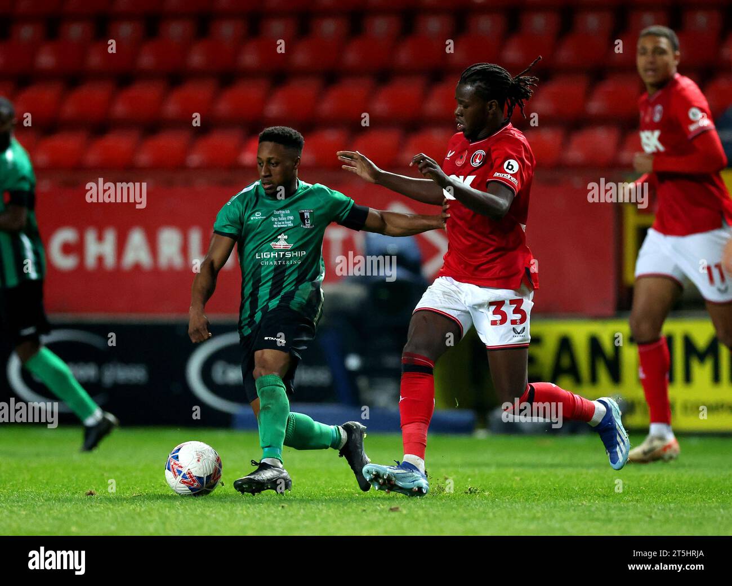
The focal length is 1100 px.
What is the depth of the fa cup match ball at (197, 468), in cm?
490.2
